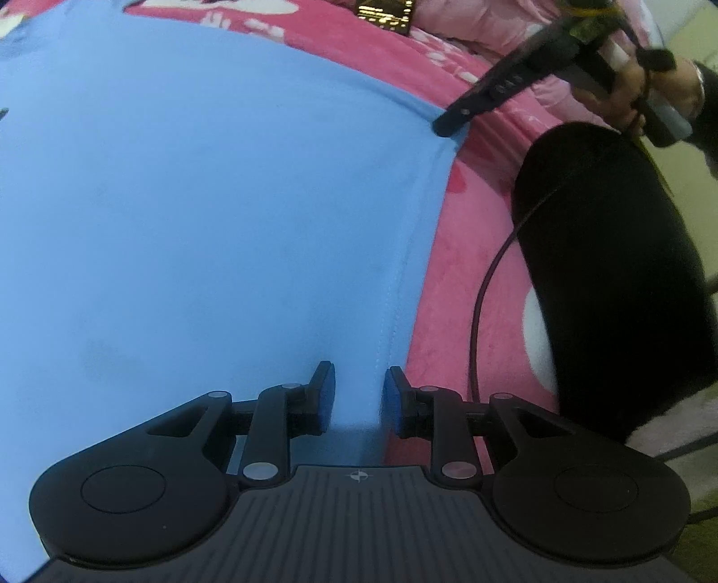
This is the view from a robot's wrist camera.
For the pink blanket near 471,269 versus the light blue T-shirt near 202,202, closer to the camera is the light blue T-shirt.
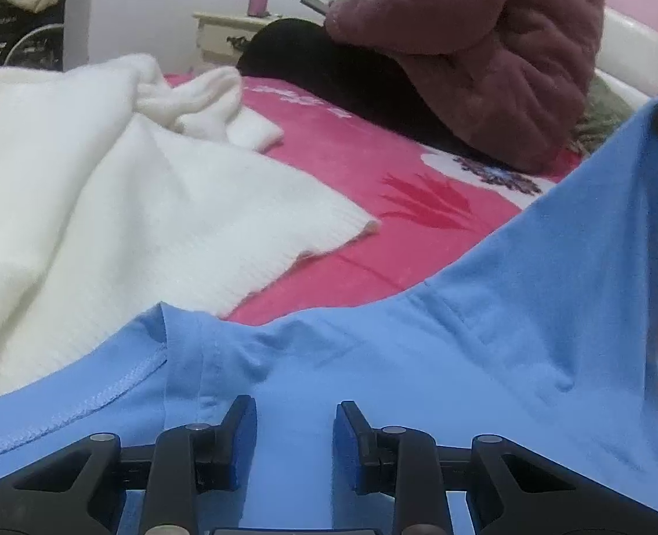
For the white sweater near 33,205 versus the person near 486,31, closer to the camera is the white sweater.
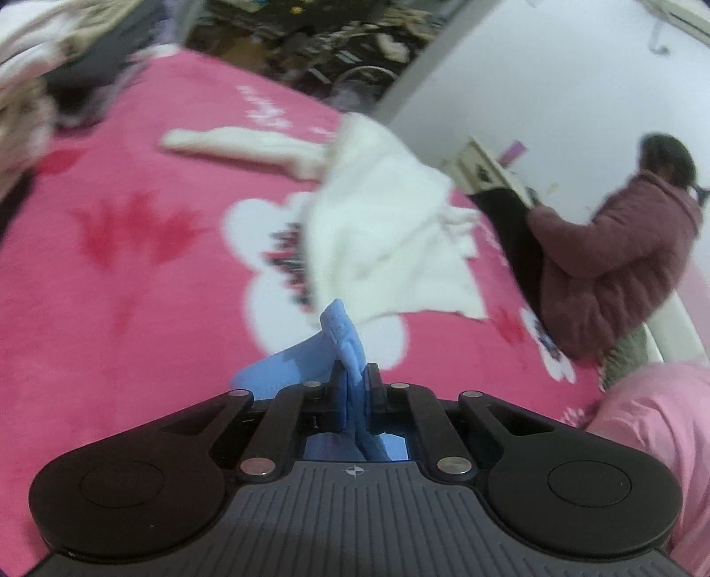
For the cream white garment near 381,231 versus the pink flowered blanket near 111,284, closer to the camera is the pink flowered blanket.
